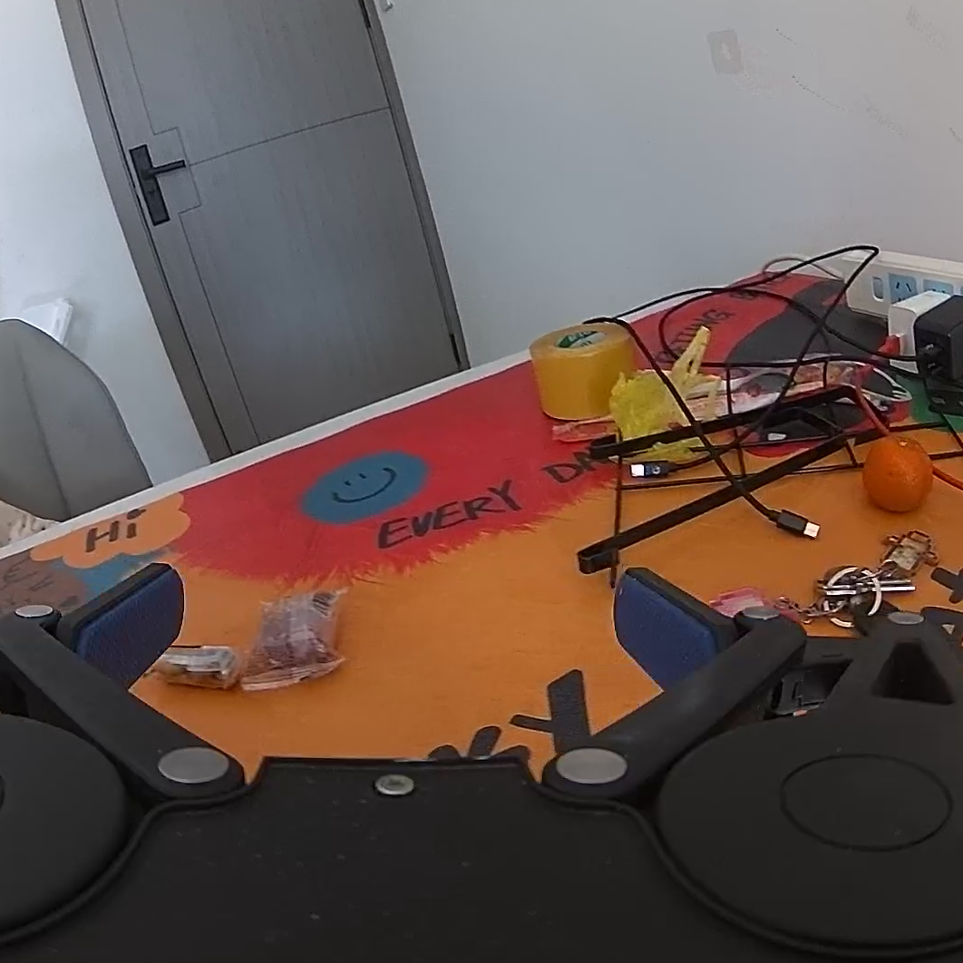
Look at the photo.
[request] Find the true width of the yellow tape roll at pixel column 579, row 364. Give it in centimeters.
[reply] 7.2 centimeters
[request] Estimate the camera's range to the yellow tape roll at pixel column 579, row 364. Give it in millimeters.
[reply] 470 millimeters
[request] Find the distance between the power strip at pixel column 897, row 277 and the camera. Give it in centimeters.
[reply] 43.5 centimeters
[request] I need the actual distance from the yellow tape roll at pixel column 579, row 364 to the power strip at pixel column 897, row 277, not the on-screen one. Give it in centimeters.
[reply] 29.2 centimeters
